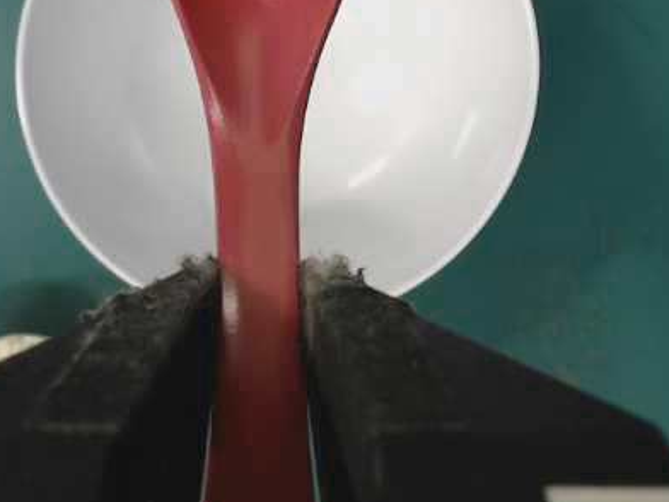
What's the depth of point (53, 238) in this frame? Looks like 387 millimeters.
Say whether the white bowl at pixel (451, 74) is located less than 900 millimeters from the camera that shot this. Yes.
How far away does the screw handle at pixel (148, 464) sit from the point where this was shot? No screw handle in view, so I can't say.
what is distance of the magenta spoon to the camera I'd estimate 167 millimeters.
